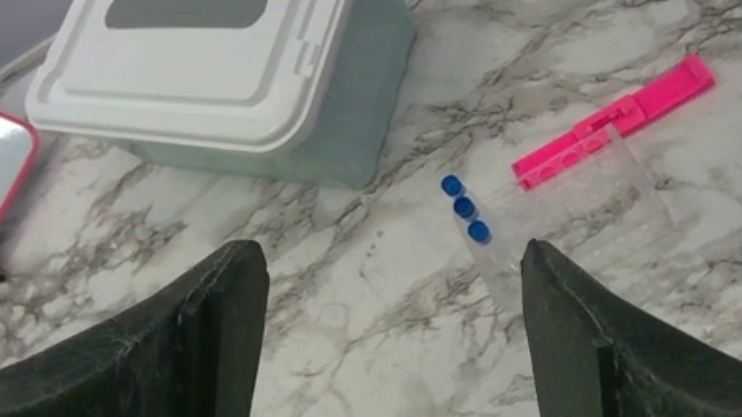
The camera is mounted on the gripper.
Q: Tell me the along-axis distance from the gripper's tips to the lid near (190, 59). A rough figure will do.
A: 0.32 m
